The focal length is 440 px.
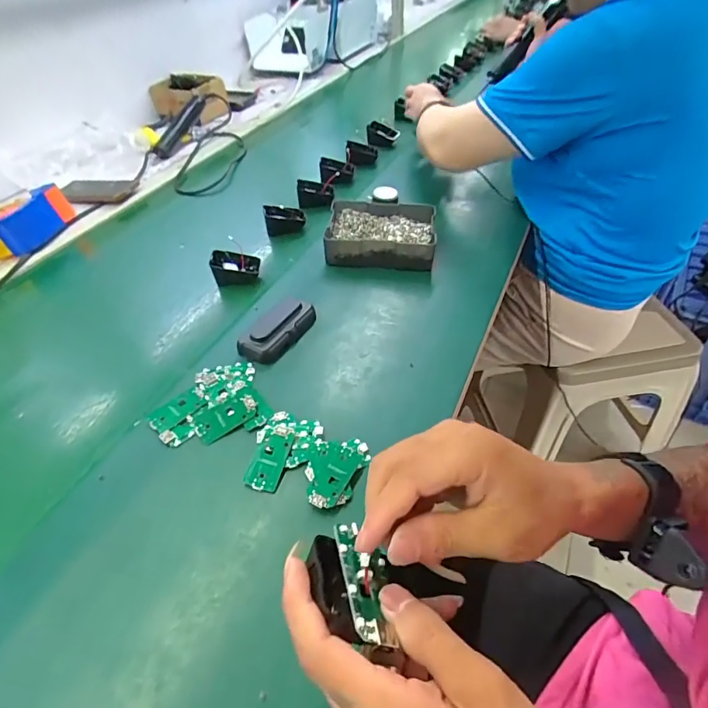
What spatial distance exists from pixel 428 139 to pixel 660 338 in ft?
2.085

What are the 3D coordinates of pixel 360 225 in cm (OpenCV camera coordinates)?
(1.0, -20.4, 69.6)

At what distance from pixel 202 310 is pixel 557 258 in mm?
571

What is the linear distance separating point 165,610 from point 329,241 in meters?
0.474

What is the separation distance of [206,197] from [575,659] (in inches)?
35.93

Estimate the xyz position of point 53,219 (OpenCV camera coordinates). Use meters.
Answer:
(-0.527, -0.236, 0.768)

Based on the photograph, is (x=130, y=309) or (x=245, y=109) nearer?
(x=130, y=309)

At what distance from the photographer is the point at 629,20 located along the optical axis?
659 millimetres

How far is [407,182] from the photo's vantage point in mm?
897

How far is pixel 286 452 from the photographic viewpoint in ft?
1.405

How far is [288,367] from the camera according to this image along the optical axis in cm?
51.9

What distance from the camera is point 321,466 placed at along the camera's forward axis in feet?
1.359

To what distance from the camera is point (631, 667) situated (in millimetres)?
381

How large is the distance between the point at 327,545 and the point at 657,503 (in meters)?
0.224

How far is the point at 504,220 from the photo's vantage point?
74.8 cm

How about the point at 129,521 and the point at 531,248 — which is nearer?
the point at 129,521

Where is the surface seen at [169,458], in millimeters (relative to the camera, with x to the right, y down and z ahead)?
(-181, 102, 430)

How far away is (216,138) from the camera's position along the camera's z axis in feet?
3.592

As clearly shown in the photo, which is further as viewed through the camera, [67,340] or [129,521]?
[67,340]

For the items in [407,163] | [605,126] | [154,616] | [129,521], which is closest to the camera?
[154,616]

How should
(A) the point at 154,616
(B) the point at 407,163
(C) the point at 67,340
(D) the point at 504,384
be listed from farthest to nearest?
(D) the point at 504,384 → (B) the point at 407,163 → (C) the point at 67,340 → (A) the point at 154,616

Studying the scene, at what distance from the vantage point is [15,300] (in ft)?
2.305

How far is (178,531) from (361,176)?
0.734m
